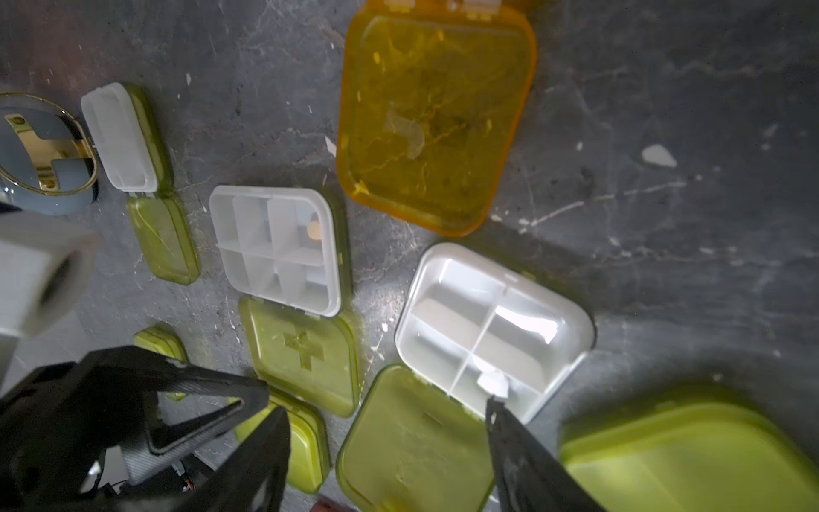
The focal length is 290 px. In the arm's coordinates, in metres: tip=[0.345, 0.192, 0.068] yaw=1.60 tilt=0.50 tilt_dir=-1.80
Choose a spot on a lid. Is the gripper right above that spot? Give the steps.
Lid: at (439, 68)
Spot straight below the gripper: (447, 333)
Gap right in the image ≈ -0.010 m
Gap up in the image ≈ 0.105 m
Image right, in the arm's axes = (cos(yaw), sin(yaw)) = (cos(1.60), sin(1.60)) = (-0.029, 1.000)
Image up, in the arm's axes = (-sin(yaw), cos(yaw)) = (-1.000, -0.029)
Move = gap right × image right + gap up × image up = -0.010 × (-0.029, 1.000) + 0.105 × (-1.000, -0.029) = (-0.105, -0.013) m
Target = tip + move = (0.345, 0.192) + (-0.105, -0.013) = (0.240, 0.179) m
Length of the move = √((-0.105)² + (-0.013)²) = 0.106 m
Lined up (within 0.02 m)? 0.106 ≥ 0.02, so no
